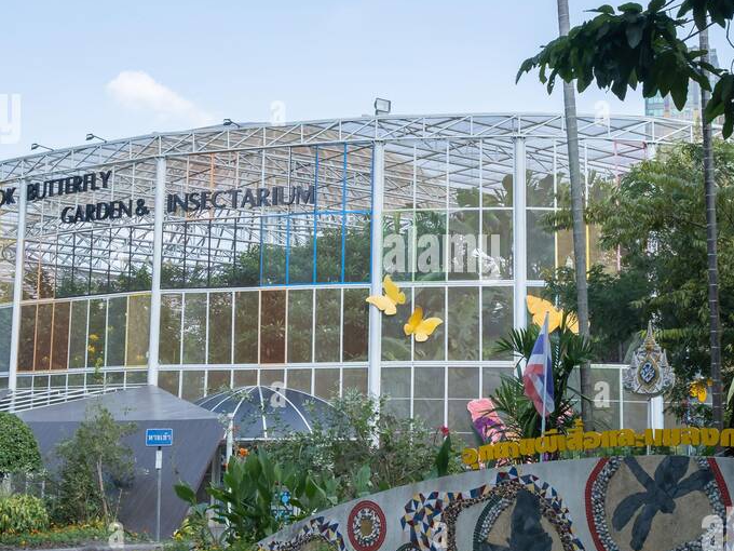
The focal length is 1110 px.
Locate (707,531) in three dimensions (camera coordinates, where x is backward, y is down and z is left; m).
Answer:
(-9.73, 2.30, -3.07)

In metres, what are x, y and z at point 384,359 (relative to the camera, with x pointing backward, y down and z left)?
(-31.76, 2.41, -0.52)

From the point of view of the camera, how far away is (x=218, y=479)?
77.8ft

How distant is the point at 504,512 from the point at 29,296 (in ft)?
98.6

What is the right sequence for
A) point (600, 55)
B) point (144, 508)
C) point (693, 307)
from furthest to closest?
point (144, 508)
point (693, 307)
point (600, 55)

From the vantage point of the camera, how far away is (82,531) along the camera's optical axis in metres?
23.0

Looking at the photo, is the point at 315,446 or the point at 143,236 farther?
the point at 143,236

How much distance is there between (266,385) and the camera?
1287 inches

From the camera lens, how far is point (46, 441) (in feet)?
93.7

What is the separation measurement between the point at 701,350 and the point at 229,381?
1610cm

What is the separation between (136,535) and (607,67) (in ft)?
70.2

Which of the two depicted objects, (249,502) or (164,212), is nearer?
(249,502)

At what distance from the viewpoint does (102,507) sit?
2537 centimetres

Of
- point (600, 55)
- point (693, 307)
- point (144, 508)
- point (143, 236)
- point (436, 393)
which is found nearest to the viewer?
point (600, 55)

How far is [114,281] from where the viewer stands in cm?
3645

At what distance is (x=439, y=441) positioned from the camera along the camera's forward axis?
70.8ft

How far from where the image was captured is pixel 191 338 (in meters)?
34.3

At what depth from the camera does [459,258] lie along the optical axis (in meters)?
31.8

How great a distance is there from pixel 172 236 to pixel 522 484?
84.8 feet

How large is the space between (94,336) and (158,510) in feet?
39.6

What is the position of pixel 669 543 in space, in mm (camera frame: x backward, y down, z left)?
(-9943, 2463, -2779)

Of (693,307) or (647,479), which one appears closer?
(647,479)

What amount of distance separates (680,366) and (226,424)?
38.4ft
